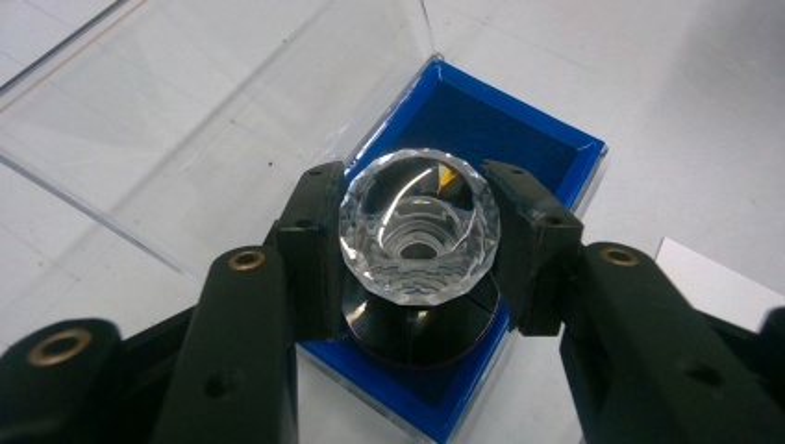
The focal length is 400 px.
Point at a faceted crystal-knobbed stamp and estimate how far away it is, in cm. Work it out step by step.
Position in the image: (421, 230)
Opposite edges: (339, 227), (498, 227)
Span in the image = 498 - 339 = 159 px
True span ≈ 3.5 cm
Distance from the camera = focal length * true span / span in the image = 400 * 3.5 / 159 = 8.8 cm
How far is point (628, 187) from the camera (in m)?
0.176
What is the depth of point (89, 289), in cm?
15.5
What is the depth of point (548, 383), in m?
0.145
